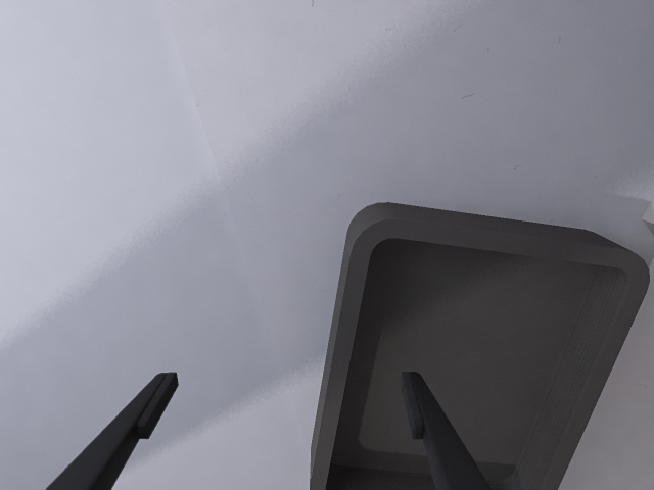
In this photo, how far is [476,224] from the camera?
6.31 inches

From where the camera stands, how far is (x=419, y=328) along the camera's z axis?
0.192 m

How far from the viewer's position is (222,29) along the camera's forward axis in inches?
5.96

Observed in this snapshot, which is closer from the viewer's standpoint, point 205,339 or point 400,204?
point 400,204

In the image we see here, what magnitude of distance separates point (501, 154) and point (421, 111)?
38 mm

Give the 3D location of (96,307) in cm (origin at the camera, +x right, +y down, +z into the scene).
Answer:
(-10.7, 2.9, 19.2)

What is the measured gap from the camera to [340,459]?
21.8 centimetres

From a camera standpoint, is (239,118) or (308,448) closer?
(239,118)

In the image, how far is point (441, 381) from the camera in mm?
202

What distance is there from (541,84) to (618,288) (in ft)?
0.286

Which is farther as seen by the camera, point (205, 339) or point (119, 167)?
point (205, 339)

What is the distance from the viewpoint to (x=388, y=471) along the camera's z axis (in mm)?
221

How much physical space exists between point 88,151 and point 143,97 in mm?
33

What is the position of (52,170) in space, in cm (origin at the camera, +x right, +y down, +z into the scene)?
(-11.3, -3.0, 17.0)

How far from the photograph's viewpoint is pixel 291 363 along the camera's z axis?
201 millimetres

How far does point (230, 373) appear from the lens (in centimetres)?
20.5

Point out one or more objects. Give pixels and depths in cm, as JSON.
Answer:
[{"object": "tray", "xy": [469, 344], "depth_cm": 19.5}]

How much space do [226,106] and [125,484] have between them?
211 mm
